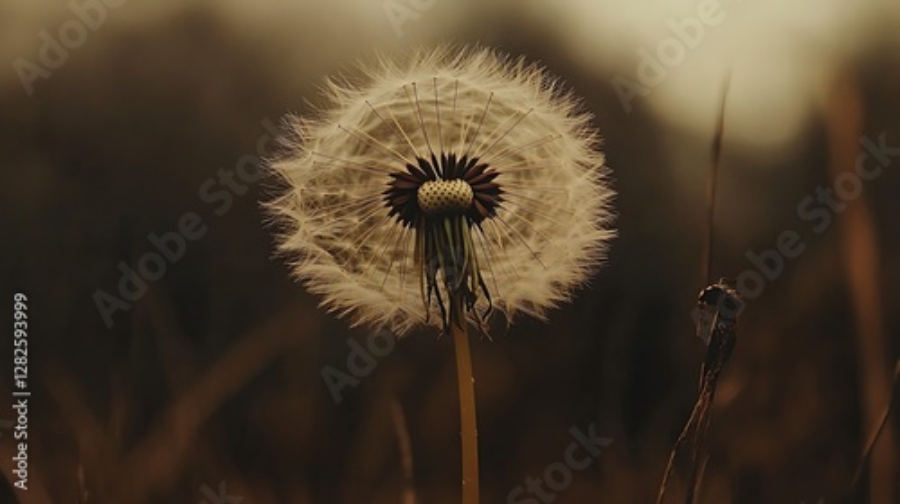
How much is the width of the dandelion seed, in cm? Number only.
4.8
